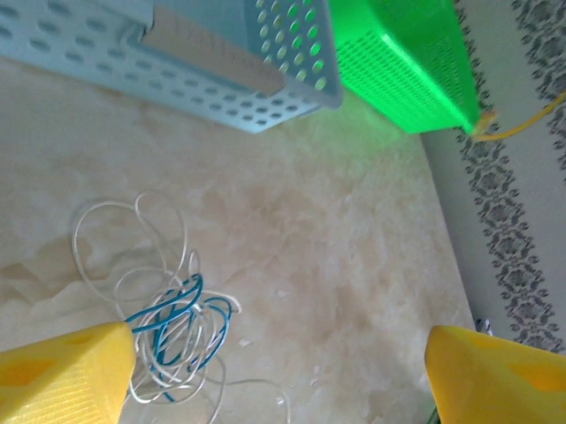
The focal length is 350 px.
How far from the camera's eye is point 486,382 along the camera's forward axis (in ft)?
0.23

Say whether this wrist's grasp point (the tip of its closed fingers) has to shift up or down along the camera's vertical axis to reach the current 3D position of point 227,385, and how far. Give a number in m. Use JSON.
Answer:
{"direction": "down", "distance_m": 0.076}

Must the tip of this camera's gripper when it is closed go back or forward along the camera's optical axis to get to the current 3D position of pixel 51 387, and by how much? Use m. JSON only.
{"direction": "back", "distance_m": 0.031}

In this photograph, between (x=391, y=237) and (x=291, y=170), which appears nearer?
(x=291, y=170)

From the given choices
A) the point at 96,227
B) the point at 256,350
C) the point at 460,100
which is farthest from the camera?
the point at 460,100

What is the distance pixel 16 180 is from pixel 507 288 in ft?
2.38

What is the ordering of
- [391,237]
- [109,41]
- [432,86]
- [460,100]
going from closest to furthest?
1. [109,41]
2. [432,86]
3. [391,237]
4. [460,100]

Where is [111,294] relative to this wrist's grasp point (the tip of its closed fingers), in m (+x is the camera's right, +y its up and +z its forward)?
(-0.089, -0.008, 0.091)

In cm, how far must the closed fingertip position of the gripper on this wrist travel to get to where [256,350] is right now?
16.5

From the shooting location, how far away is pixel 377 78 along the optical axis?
15.40 inches

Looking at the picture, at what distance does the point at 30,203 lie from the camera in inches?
6.56

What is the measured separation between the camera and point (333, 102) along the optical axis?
0.23 m

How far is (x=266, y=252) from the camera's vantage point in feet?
0.90

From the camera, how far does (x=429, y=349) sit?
0.306 ft

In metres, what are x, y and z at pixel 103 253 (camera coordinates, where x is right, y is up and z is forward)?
(-0.093, -0.021, 0.186)

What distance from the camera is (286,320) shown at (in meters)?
0.28

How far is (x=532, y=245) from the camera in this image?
0.59 m

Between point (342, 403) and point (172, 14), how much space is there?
31.1 centimetres

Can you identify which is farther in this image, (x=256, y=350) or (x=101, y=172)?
(x=256, y=350)

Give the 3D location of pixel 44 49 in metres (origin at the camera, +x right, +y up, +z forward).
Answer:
(-0.112, 0.080, 0.166)

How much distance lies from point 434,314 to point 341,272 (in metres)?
0.23

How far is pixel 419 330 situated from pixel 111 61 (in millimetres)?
437

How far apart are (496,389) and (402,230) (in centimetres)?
42.1

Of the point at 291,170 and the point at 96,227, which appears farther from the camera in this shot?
the point at 291,170

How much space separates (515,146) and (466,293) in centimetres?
28.4

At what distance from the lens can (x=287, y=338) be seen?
0.27m

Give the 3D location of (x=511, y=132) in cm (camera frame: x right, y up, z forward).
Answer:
(39.7, 14.1, 58.3)
